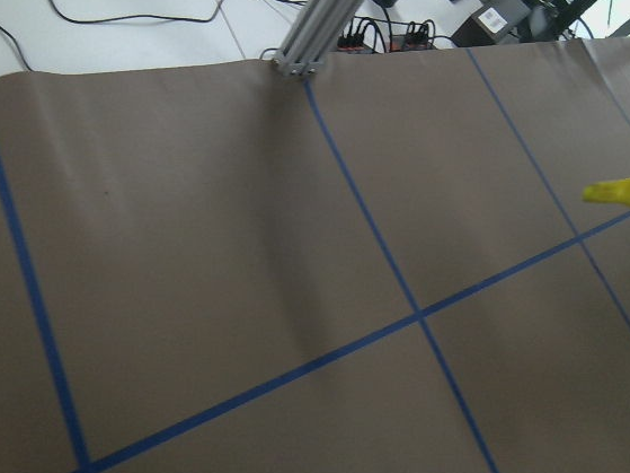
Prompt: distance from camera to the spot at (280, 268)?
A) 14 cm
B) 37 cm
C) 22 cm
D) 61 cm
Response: D)

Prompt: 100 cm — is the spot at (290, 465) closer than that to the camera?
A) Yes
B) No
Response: A)

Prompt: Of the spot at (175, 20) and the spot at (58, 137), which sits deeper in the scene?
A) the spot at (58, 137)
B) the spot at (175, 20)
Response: B)

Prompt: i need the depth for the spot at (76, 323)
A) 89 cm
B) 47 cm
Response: B)

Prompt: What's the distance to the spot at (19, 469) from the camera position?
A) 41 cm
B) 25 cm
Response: A)

